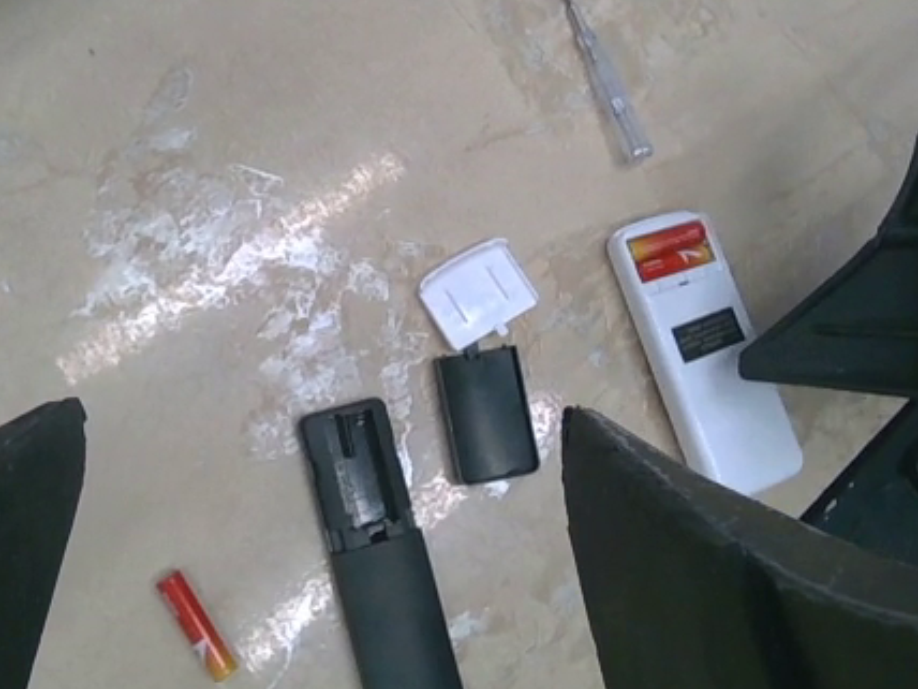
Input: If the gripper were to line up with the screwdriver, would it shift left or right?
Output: Relative to my fingers, the screwdriver is on my right.
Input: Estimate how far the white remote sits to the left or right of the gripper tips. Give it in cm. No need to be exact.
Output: Measured sideways from the fingers, the position of the white remote is 18 centimeters right.
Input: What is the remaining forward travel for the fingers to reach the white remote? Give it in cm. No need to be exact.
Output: The fingertips would come level with the white remote after a forward move of 12 centimeters.
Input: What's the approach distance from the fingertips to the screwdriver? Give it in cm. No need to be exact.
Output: The approach-axis offset between the TCP and the screwdriver is 27 centimeters.
